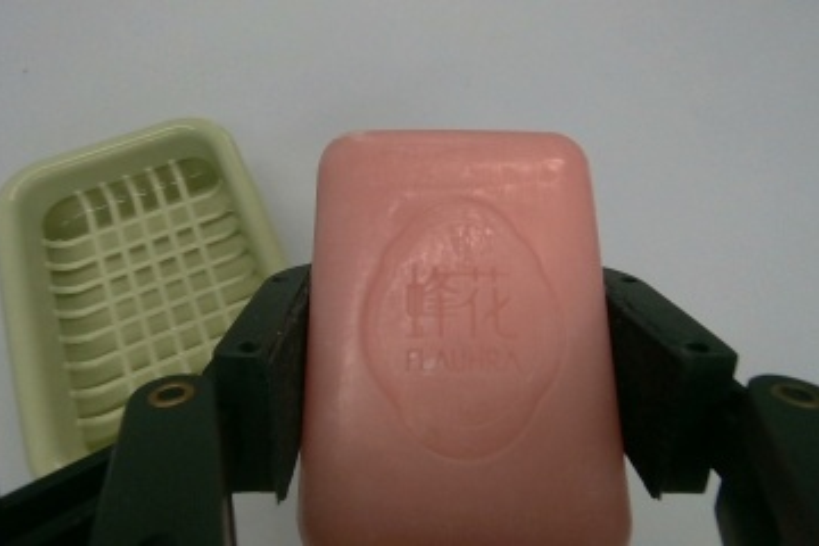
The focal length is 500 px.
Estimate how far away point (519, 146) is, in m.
0.078
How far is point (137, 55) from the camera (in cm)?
24.2
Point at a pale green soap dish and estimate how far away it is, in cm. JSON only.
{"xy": [130, 274], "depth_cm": 17.7}
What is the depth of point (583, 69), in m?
0.248
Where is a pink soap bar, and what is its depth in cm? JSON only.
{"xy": [462, 342], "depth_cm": 7.0}
